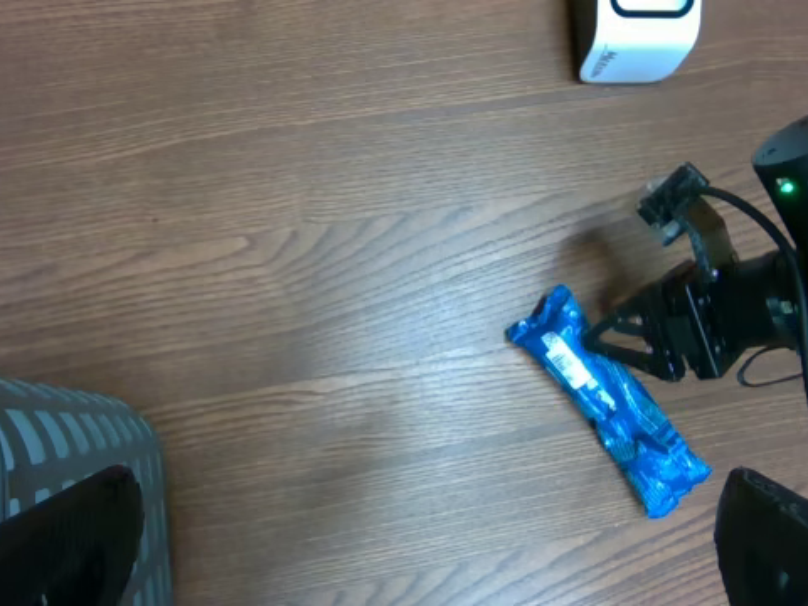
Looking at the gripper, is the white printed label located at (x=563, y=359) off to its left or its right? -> Right.
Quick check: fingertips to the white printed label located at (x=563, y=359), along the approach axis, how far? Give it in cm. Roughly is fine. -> Approximately 30 cm.
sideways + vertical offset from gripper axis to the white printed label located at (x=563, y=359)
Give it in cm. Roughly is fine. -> Right: 11 cm, down: 16 cm.
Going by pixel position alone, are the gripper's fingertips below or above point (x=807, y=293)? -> Below.
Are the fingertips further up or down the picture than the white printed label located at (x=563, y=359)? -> Down.
